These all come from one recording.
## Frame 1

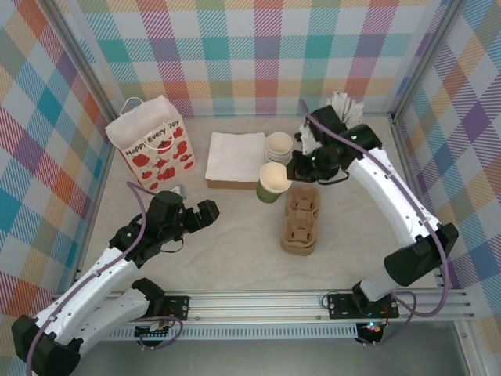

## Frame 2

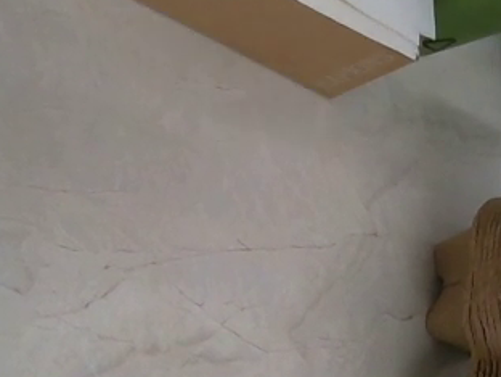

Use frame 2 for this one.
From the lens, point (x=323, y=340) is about 328 mm away.
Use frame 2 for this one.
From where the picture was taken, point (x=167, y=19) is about 304 mm away.
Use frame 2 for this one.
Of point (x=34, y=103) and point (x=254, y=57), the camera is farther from point (x=254, y=57).
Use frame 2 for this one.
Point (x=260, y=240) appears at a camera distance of 314 mm.
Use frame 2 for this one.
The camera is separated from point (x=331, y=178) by 355 mm.
